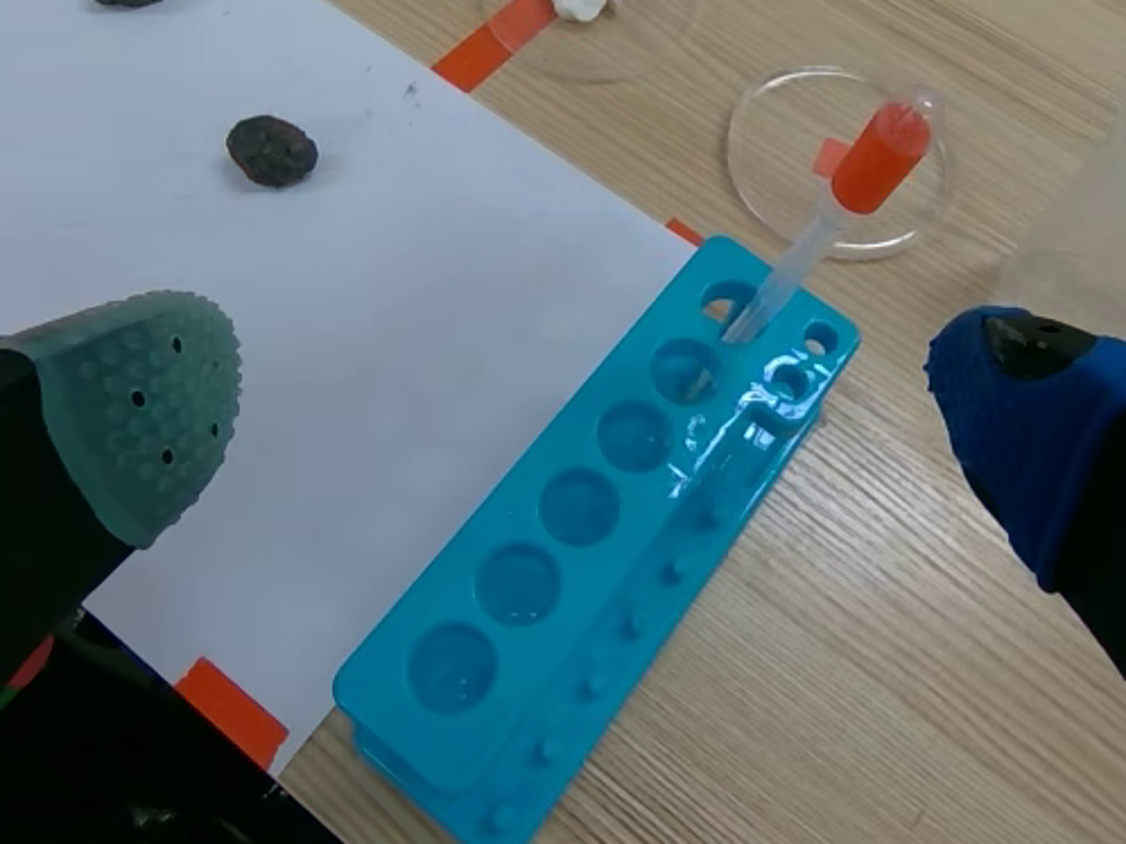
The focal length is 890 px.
Operator: Would you mind estimating how wide the dark mineral @ column 276, row 154 is?
Robot: around 1.1 inches
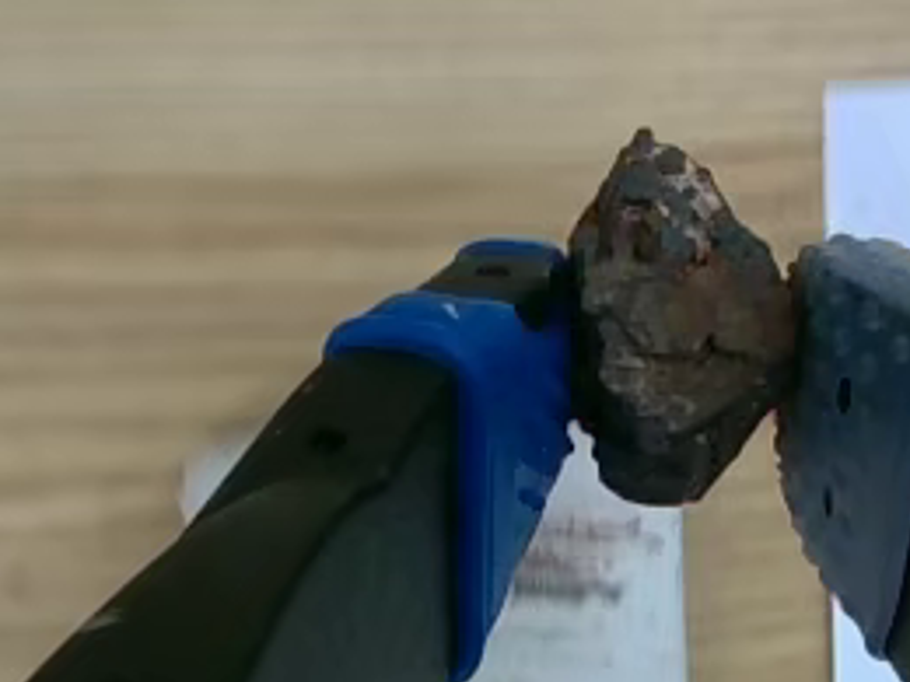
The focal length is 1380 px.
Operator: Would you mind estimating how wide the rough brown mineral @ column 687, row 320 is?
Robot: around 0.9 inches
